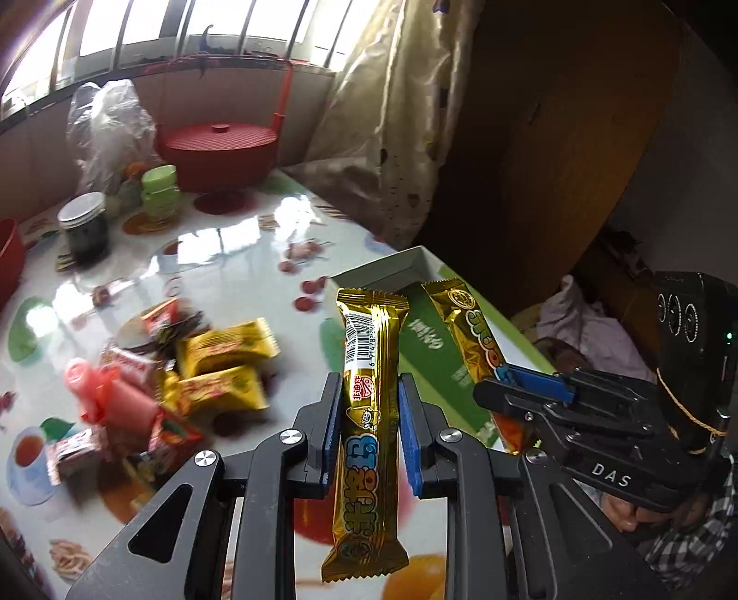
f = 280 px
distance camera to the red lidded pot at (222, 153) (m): 0.333
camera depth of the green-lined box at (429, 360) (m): 0.270
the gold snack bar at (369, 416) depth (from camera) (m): 0.102
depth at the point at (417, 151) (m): 0.634
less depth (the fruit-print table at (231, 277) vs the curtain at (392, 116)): fruit-print table
